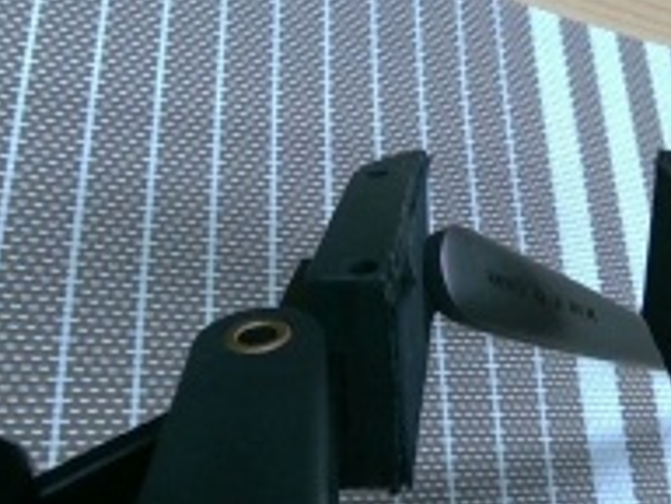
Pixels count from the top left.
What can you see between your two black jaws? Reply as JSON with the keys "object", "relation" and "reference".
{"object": "smooth silver-grey metal piece", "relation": "between", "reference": "black gripper jaws"}
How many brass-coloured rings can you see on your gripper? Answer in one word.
One
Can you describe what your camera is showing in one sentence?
My black gripper jaws are on either side of a smooth silver-grey metal piece with dark markings, above a woven grey mat with pale stripes.
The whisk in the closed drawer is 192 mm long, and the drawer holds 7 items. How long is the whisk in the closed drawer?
The whisk in the closed drawer is 192 mm long.
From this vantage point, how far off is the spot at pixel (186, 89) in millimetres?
Approximately 183 mm.
